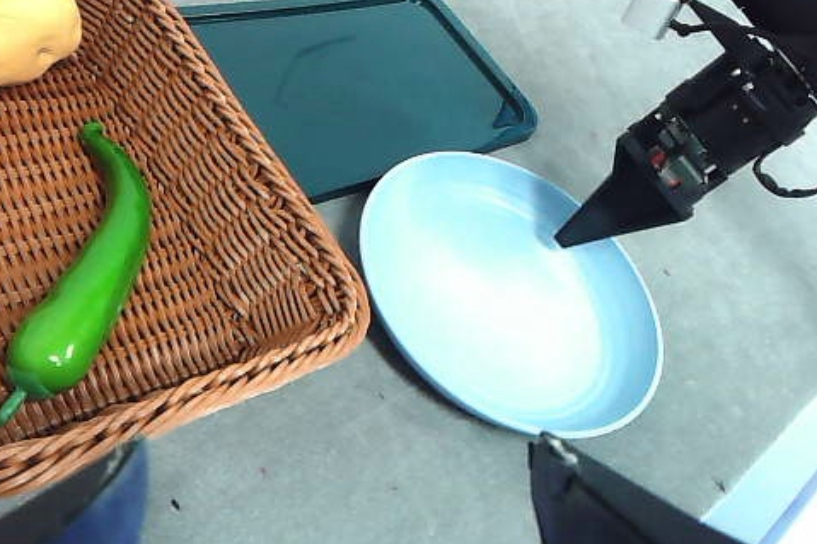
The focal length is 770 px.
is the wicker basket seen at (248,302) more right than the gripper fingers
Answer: No
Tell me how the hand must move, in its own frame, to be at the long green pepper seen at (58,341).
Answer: 11.1 cm left, 4.9 cm down and 16.5 cm forward.
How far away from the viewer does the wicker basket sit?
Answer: About 37.8 cm.
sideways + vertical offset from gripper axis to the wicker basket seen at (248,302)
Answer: 4.6 cm left and 6.0 cm down.
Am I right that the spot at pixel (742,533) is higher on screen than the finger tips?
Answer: No.
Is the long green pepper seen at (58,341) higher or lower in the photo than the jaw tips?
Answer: Higher.
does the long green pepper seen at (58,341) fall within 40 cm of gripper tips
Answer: Yes
